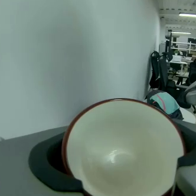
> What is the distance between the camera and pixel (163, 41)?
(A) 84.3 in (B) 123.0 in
(B)
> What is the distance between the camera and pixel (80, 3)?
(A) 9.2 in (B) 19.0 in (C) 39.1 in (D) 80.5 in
(A)
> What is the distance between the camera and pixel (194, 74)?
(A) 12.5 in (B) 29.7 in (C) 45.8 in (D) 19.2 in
(C)
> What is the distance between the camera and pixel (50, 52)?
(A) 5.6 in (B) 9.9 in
(B)
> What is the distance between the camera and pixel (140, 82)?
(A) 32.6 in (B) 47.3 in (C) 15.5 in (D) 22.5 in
(B)
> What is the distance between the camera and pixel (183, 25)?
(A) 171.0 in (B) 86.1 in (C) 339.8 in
(B)
